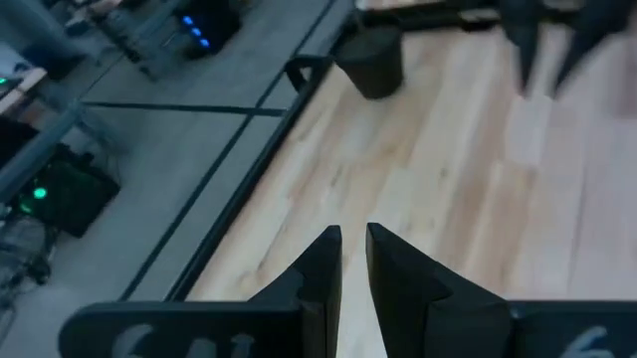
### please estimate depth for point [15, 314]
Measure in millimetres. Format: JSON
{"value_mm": 2100}

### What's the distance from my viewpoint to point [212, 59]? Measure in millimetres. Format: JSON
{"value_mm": 3099}

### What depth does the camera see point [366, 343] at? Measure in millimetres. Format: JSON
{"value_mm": 342}

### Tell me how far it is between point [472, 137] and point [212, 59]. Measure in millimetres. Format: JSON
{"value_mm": 3156}

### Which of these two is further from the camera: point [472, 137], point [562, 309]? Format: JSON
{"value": "point [472, 137]"}

